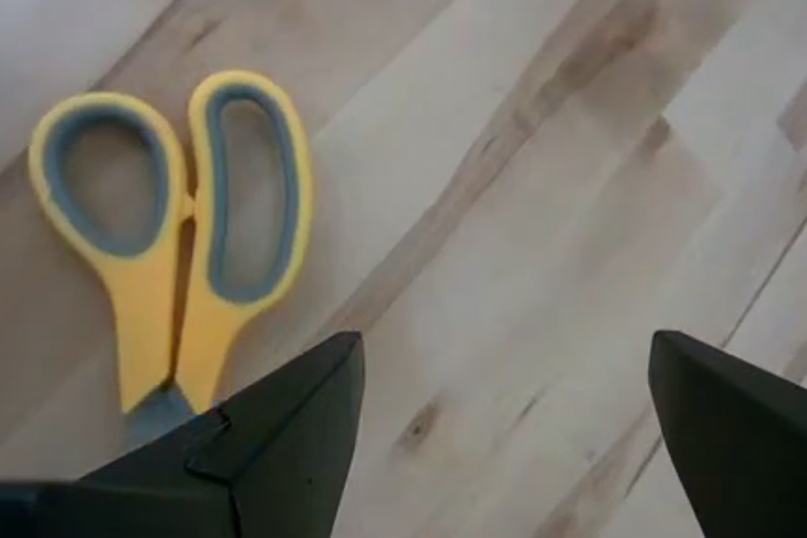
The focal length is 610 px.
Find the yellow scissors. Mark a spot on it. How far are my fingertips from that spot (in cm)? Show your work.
Where the fingertips would meet: at (513, 354), depth ~ 11.0 cm
Yellow scissors: at (135, 268), depth ~ 16.7 cm
Ahead = object depth - fingertip depth = 16.7 - 11.0 = 5.7 cm
Right of the fingertips ~ -9.9 cm
Down from the fingertips ~ -1.4 cm
Total distance = sqrt(ahead**2 + right**2 + down**2) = sqrt(5.7**2 + (-9.9)**2 + (-1.4)**2) = 11.5 cm
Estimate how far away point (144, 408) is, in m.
0.172
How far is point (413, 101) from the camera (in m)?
0.208
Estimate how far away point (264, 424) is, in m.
0.069
